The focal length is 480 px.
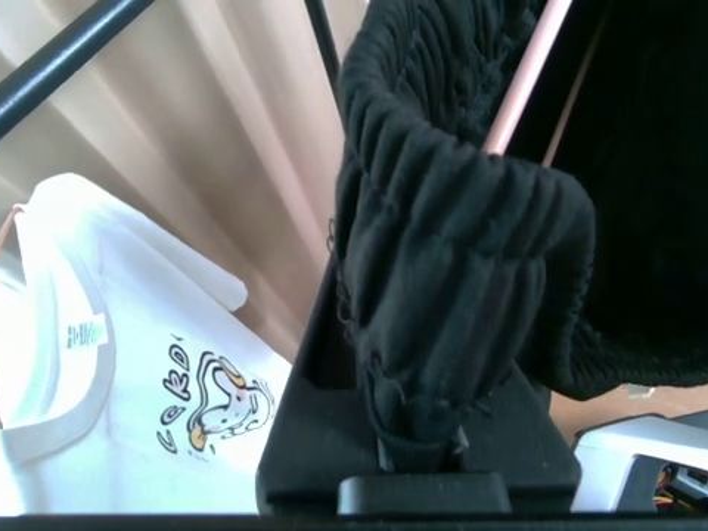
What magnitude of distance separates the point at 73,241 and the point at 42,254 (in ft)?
0.142

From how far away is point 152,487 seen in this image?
43.1 cm

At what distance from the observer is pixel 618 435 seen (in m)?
0.956

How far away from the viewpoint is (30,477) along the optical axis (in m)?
0.310

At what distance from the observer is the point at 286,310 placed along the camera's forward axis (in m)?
1.221

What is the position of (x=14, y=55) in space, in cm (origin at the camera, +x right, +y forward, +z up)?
(-40.1, 55.7, 24.8)

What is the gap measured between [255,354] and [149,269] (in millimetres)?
306

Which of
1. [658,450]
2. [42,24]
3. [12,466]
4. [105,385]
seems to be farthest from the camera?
[658,450]

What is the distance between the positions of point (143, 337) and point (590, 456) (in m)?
0.884

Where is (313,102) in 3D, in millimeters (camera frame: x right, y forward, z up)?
(-82, 958, 327)

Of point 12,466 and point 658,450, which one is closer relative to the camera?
point 12,466

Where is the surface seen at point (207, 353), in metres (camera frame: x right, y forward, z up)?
(-0.192, 0.622, -0.114)

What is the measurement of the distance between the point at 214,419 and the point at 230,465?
8.3cm

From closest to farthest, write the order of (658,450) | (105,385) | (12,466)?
(12,466)
(105,385)
(658,450)

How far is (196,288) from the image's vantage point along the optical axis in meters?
0.684

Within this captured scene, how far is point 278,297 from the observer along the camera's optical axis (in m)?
1.152

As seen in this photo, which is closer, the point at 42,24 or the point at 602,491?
the point at 42,24

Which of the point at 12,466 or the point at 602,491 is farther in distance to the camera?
the point at 602,491

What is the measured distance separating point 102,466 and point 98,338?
0.337 ft

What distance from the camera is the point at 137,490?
40.9 cm

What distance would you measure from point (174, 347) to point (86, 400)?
0.174m

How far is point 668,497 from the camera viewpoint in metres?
0.898

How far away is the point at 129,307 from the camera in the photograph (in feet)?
1.635
